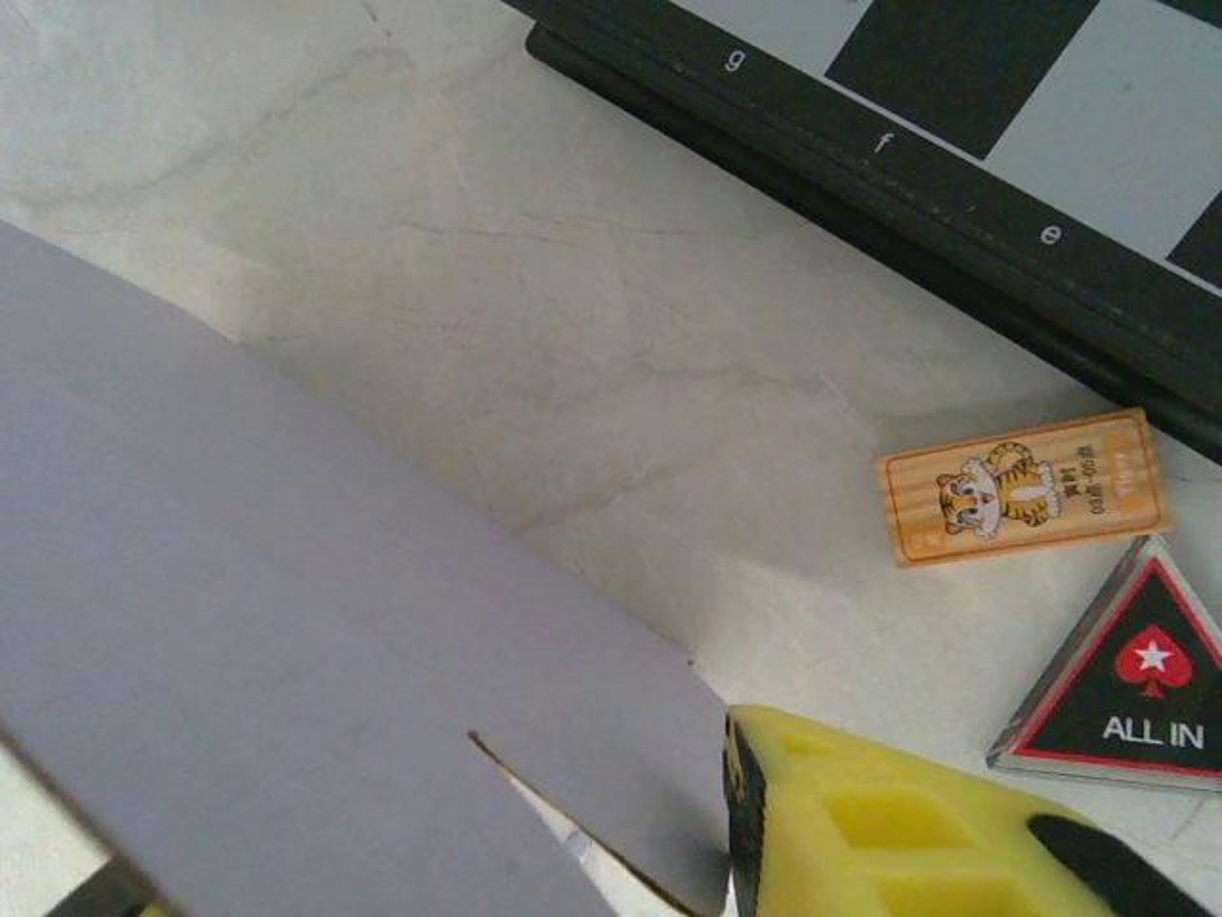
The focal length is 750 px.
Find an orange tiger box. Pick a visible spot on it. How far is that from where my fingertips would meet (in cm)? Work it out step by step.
Where the fingertips would meet: pixel (614, 744), depth ~ 9.3 cm
Orange tiger box: pixel (1079, 478), depth ~ 17.4 cm
Ahead = object depth - fingertip depth = 17.4 - 9.3 = 8.1 cm
Right of the fingertips ~ 11.0 cm
Down from the fingertips ~ -3.1 cm
Distance = sqrt(ahead**2 + right**2 + down**2) = sqrt(8.1**2 + 11.0**2 + (-3.1)**2) = 14.0 cm
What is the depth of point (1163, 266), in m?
0.146
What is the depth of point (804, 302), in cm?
20.7
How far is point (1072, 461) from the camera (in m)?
0.174
